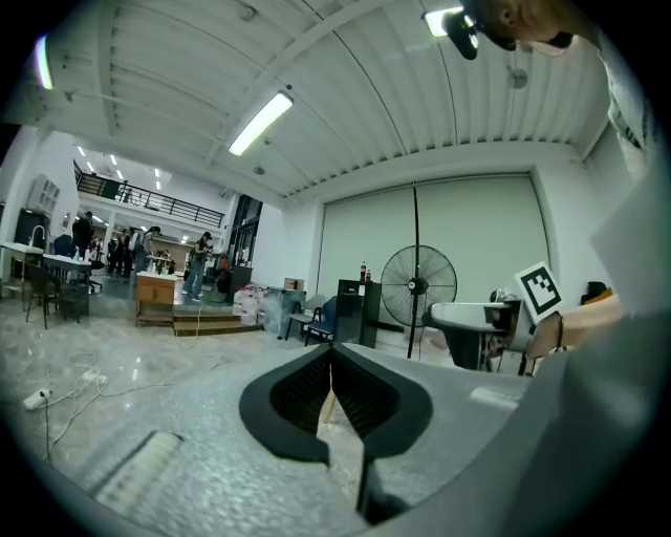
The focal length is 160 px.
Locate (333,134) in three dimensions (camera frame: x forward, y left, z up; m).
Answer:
(1.729, -0.024, 1.737)

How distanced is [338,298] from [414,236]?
1368 mm

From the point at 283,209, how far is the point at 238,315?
2572 mm

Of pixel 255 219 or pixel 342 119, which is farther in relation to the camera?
pixel 255 219

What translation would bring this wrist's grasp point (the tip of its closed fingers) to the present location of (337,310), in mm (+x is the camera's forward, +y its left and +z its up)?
(1642, -48, -451)

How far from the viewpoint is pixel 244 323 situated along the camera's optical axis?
97.15 inches

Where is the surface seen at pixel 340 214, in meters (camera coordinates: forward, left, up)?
(2.890, -0.152, 0.982)

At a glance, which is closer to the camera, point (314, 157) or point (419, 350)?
point (419, 350)

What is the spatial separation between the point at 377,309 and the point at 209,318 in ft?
8.480

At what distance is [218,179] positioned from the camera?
2.378 metres

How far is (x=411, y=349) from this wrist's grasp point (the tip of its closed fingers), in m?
1.726

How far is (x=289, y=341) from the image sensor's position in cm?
233.3

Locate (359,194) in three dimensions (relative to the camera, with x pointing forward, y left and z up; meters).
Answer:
(2.679, -0.484, 1.297)

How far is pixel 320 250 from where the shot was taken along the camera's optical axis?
120.03 inches

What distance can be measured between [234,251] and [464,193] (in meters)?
6.226

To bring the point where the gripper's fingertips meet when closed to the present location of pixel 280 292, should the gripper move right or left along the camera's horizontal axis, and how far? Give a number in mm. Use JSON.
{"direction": "left", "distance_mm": 830}

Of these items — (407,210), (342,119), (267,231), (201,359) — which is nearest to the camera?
(201,359)

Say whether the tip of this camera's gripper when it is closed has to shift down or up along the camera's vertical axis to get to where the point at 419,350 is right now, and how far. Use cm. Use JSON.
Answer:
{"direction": "down", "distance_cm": 85.2}

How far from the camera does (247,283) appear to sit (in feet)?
11.266

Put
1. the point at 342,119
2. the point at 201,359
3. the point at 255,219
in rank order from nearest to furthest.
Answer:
the point at 201,359, the point at 342,119, the point at 255,219

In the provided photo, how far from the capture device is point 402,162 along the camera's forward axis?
194.8cm

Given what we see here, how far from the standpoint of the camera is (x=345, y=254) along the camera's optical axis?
2.707m

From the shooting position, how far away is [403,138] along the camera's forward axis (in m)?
1.635

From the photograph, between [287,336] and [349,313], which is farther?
[287,336]

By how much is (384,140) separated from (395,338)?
2675mm

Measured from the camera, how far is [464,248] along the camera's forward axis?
64.46 inches

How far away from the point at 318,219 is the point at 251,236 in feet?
9.533
